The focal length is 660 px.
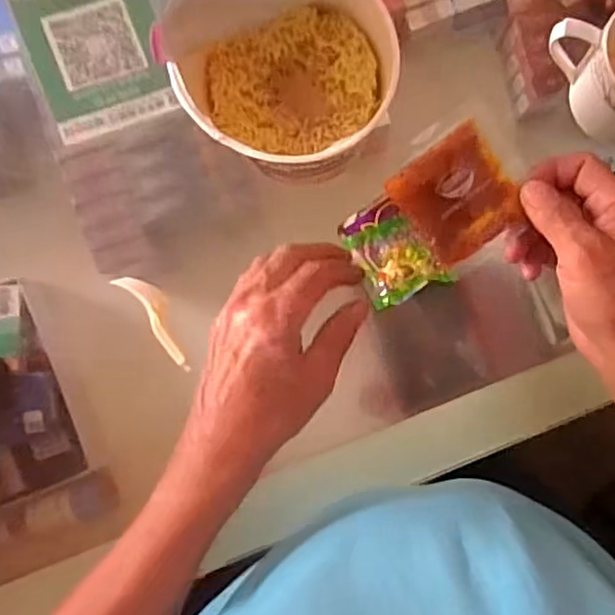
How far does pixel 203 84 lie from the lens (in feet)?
1.539

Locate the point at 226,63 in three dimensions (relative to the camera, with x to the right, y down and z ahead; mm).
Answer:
(-49, -165, 467)

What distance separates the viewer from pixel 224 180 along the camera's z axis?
2.210 ft

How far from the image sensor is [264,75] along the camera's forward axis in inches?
18.16

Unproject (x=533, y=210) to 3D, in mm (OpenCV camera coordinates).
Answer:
(140, -60, 382)

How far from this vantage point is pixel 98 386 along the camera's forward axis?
80.1cm

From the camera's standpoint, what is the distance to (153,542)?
38.1 centimetres

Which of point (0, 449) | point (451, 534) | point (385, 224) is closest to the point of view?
point (451, 534)

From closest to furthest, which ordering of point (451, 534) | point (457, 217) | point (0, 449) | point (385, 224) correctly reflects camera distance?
point (451, 534) < point (457, 217) < point (385, 224) < point (0, 449)

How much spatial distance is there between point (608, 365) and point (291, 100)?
0.887ft

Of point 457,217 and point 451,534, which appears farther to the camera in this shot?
point 457,217

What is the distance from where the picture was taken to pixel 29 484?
0.721 m

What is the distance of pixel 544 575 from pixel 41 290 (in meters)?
0.622

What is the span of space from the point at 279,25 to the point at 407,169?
0.146 meters

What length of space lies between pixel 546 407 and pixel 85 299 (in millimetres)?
533

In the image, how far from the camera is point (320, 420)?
0.731 m

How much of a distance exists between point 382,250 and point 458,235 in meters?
0.110

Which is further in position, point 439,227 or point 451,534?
point 439,227

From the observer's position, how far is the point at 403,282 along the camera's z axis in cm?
49.8

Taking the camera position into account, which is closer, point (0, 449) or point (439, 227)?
point (439, 227)

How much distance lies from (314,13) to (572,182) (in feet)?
0.696

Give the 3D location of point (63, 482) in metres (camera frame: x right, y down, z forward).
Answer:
(-0.235, 0.176, 0.720)

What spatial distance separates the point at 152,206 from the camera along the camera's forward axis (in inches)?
27.45
